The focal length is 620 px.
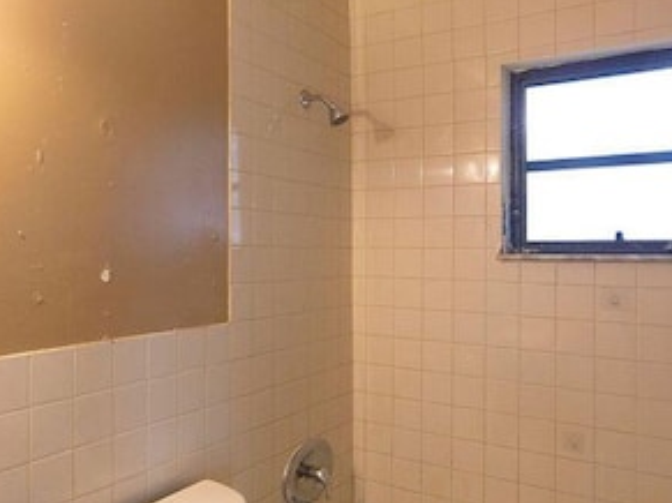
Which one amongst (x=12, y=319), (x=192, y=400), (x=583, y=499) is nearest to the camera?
(x=12, y=319)

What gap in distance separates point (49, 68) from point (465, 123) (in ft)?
4.83

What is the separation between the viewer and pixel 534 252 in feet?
7.33

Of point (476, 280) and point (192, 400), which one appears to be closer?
point (192, 400)

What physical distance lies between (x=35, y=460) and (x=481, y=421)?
60.9 inches

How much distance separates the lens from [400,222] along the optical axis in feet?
7.85

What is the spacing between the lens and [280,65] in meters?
2.04

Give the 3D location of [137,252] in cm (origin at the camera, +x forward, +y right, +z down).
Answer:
(147, -49, 0)

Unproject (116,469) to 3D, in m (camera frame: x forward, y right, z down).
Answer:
(1.36, -0.52, 0.51)

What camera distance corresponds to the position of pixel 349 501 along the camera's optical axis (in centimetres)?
240

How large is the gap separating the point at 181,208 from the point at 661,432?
62.9 inches

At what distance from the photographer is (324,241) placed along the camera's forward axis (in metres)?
2.28

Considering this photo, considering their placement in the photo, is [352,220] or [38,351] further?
[352,220]

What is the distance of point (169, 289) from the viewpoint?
61.5 inches

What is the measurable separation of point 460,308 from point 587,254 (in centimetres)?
44

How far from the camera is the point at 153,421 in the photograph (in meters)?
1.48

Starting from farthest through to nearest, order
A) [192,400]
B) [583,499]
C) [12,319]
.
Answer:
[583,499], [192,400], [12,319]

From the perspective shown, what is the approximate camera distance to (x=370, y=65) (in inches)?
96.4

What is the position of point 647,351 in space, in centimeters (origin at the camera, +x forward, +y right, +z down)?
(205, 93, 31)

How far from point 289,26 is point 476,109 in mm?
709

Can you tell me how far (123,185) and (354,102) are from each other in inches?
49.4

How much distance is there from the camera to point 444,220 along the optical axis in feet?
7.62

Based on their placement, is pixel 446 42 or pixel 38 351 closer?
pixel 38 351
